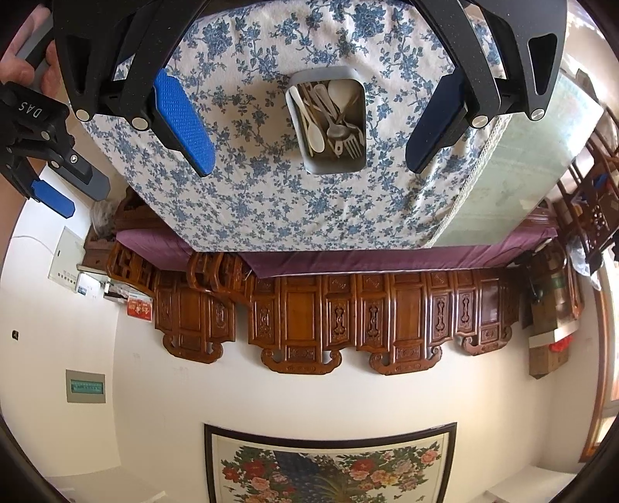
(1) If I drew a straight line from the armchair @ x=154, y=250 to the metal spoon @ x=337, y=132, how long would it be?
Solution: 128.8cm
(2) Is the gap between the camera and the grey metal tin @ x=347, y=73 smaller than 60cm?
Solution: yes
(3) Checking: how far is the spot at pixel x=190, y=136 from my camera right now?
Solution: 8.6cm
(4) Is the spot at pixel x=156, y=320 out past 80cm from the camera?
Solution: yes
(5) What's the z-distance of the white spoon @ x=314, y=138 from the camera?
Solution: 43.8cm
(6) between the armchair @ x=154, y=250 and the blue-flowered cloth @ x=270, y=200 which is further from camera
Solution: the armchair
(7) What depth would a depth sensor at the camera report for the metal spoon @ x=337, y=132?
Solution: 43.0cm
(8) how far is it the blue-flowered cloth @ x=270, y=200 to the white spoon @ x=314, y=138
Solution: 25.7cm
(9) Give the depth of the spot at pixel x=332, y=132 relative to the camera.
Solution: 43.3cm
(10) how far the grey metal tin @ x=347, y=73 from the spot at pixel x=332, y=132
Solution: 14.7cm
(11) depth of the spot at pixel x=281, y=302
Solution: 149.9cm
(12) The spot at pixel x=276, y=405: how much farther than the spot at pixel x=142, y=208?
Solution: 17.0cm
